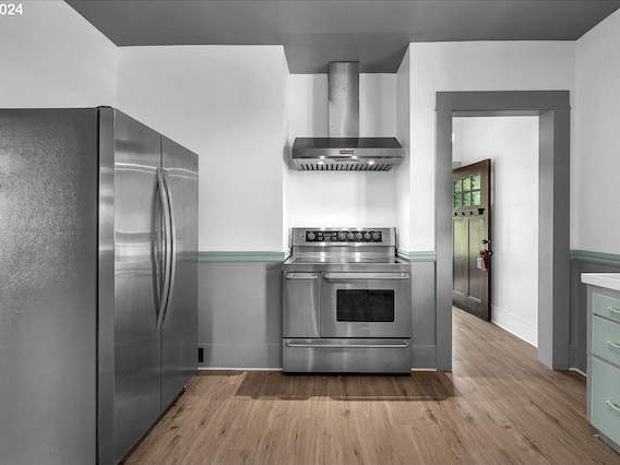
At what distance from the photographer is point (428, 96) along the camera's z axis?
11.2 ft

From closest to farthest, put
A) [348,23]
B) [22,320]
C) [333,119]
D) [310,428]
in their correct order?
[22,320]
[310,428]
[348,23]
[333,119]

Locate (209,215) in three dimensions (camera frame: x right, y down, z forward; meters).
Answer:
(-0.85, -0.14, 3.51)

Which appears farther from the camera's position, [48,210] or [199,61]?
[199,61]

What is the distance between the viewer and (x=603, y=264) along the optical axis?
299 cm

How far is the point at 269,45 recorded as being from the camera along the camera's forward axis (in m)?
3.47

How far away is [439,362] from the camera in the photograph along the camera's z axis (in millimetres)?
3363

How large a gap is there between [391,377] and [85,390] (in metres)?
2.18

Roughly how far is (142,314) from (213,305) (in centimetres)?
135

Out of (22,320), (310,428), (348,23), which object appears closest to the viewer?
(22,320)

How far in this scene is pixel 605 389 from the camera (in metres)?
2.11

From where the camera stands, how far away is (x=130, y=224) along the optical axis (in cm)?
205

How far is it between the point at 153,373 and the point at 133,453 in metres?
0.40

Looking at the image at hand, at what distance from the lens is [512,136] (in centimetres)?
442

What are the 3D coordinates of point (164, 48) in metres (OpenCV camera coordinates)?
(-1.23, -1.56, 3.54)

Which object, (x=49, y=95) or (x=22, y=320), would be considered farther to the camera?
(x=49, y=95)

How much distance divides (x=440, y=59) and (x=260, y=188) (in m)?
1.84

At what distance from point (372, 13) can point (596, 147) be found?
1973mm

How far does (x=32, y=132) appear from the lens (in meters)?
1.88

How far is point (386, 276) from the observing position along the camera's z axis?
3.22 meters

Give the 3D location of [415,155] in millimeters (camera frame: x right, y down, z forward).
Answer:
(876, -639, 3411)

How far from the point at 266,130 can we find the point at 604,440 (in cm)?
308

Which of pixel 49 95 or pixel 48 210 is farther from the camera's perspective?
pixel 49 95
